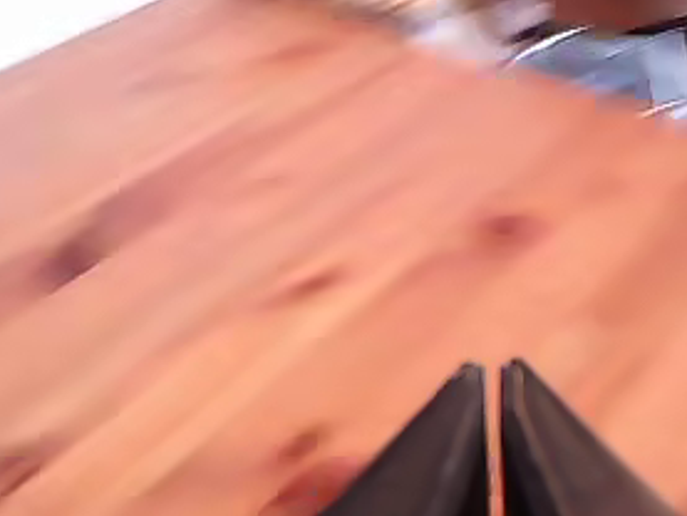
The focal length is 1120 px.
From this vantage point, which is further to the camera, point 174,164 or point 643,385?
point 174,164

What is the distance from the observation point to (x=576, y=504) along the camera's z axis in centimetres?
9.6

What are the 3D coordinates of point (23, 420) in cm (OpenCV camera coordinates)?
(-13.5, 6.8, 50.6)

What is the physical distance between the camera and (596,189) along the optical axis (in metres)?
0.615

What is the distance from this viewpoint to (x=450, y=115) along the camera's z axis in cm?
68.7

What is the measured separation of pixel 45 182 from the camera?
2.144ft

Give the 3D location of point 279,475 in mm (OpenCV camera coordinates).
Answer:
(-25, 88, 470)

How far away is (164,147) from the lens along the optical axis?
0.676 metres

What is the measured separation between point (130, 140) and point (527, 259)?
0.852 ft

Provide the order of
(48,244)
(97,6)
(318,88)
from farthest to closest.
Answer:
(97,6) > (318,88) > (48,244)

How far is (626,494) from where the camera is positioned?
9.7 centimetres

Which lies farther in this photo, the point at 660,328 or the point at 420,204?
the point at 420,204

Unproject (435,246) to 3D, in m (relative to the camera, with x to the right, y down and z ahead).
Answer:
(0.048, -0.006, 0.583)

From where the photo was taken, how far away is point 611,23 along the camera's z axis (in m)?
0.811

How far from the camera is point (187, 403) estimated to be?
1.659 ft

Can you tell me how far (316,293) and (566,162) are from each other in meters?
0.177

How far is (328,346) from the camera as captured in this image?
529 millimetres

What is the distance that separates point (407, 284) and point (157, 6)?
1.243 feet

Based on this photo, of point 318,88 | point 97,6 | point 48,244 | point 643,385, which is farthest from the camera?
point 97,6

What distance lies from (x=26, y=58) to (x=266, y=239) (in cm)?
28.0

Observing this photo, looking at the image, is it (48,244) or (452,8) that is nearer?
(48,244)

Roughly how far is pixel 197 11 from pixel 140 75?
98 mm

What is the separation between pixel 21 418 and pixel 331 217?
0.188 m
